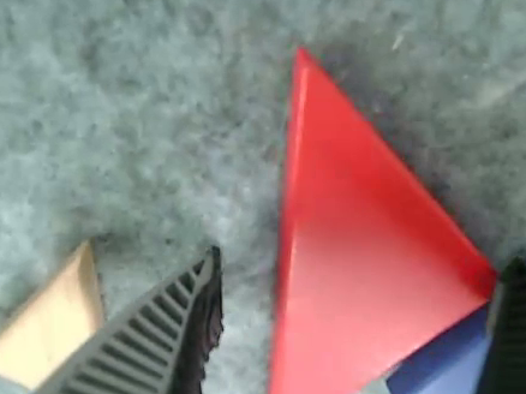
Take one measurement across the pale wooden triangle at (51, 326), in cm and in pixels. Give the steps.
Actual size ~ 2.9 cm
Edges: (3, 376), (98, 278)
Size in pixels = sqrt((98 - 3)**2 + (376 - 278)**2) = 136 px
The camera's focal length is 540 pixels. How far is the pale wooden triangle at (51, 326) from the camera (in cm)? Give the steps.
Depth = focal length * actual size / size in pixels = 540 * 2.9 / 136 = 11.5 cm
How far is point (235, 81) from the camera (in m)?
0.100
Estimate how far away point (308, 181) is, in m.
0.101
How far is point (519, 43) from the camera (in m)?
0.102
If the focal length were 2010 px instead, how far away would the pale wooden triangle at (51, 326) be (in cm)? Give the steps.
Depth = focal length * actual size / size in pixels = 2010 * 2.9 / 136 = 42.9 cm
